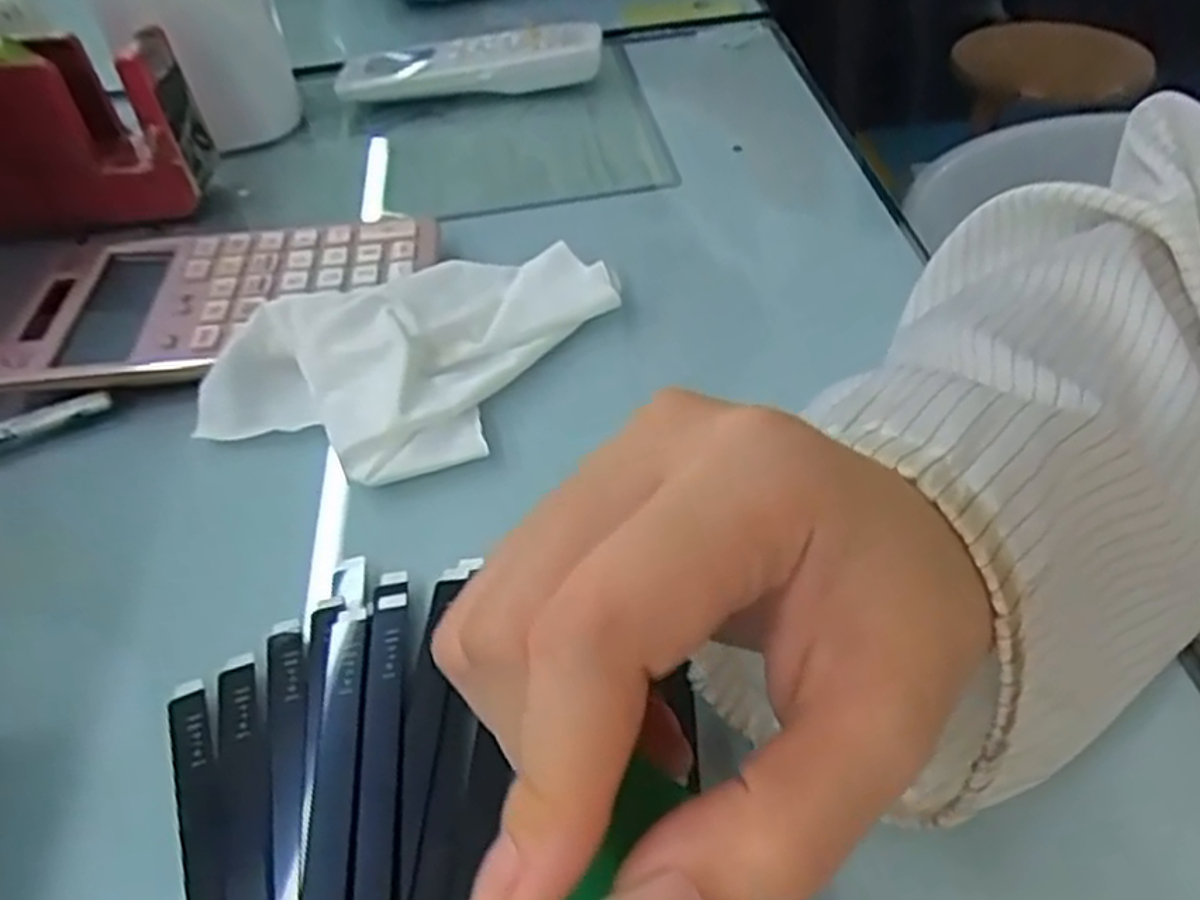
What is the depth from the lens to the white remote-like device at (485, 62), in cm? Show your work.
Opposite edges: (334, 88), (602, 49)
Real size across the line of sight ≈ 16.5 cm
Apparent size = √((602 - 334)² + (88 - 49)²) = 271 px
Focal length ≈ 960 px
Distance = focal length · real size / apparent size = 960 · 16.5 / 271 = 58.5 cm
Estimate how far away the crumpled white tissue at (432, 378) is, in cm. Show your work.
Opposite edges: (198, 400), (620, 303)
Real size across the line of sight ≈ 16.6 cm
Apparent size = √((620 - 198)² + (400 - 303)²) = 433 px
Distance = focal length · real size / apparent size = 960 · 16.6 / 433 = 36.8 cm
